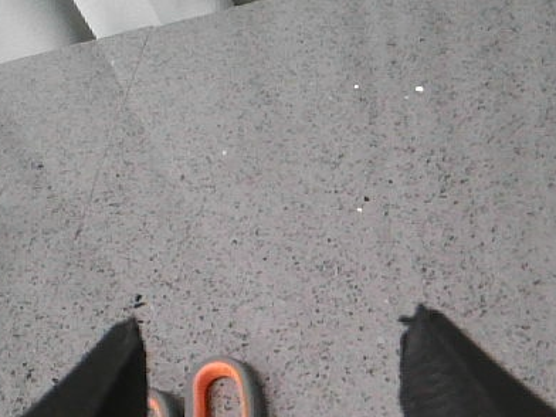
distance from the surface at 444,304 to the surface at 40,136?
33.7 centimeters
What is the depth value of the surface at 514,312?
29.4 centimeters
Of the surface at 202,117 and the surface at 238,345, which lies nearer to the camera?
The surface at 238,345
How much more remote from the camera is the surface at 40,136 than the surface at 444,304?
20.7 centimeters
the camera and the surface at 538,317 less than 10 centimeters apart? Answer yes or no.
No
